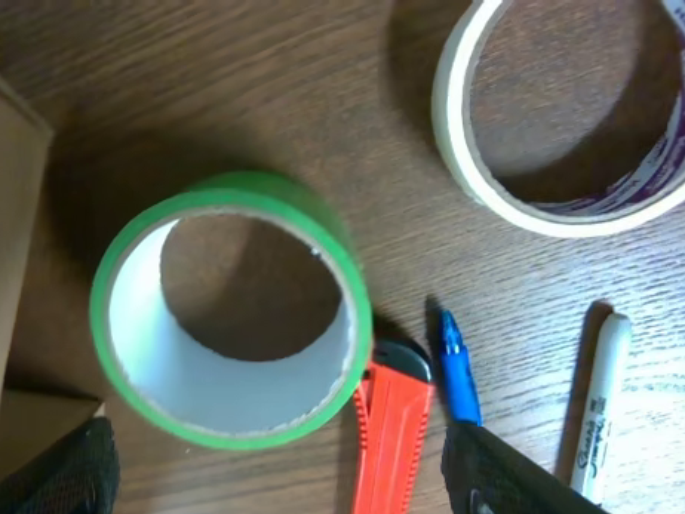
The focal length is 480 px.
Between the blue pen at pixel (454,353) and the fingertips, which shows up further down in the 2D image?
the fingertips
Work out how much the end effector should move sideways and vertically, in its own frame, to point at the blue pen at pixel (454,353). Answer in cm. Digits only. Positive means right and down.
(6.8, 4.1)
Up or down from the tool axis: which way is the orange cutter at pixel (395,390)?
down
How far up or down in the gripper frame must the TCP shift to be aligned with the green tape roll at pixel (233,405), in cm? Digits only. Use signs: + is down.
5.0
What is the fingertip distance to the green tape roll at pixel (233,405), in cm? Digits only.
8.6
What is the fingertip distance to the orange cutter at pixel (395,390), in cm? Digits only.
10.9
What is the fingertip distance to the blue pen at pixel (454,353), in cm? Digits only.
11.9
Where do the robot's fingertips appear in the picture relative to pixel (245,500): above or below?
above
